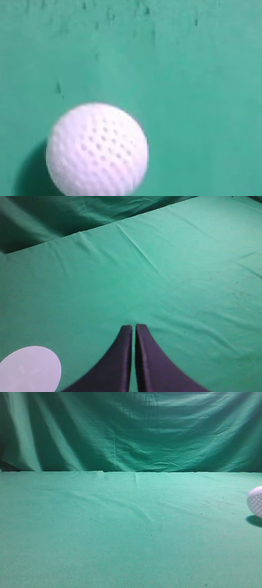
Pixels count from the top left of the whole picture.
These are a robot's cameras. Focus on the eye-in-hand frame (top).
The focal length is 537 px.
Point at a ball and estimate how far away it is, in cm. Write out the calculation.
Pixel: (98, 152)
Edge pixels: (46, 154), (148, 154)
Span in pixels = 148 - 46 = 102 px
Actual span ≈ 3.9 cm
Depth = focal length × actual span / span in pixels = 537 × 3.9 / 102 = 20.5 cm
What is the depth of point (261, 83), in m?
0.24
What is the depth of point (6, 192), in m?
0.23
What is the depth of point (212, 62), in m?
0.24
